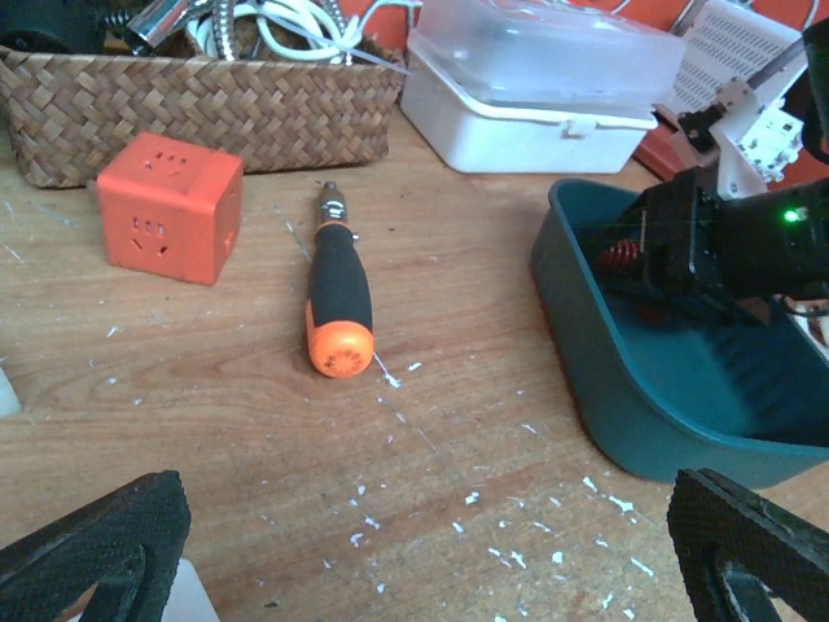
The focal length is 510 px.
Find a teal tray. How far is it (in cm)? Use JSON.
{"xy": [729, 401], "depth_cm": 36.3}
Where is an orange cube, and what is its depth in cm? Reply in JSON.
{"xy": [169, 191], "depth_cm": 26.0}
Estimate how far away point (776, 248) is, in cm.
25.1
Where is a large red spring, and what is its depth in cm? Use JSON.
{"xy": [619, 258], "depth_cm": 32.3}
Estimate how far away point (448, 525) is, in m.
0.241
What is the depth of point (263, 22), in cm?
38.6
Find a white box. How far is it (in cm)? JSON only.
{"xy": [476, 136], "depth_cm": 46.2}
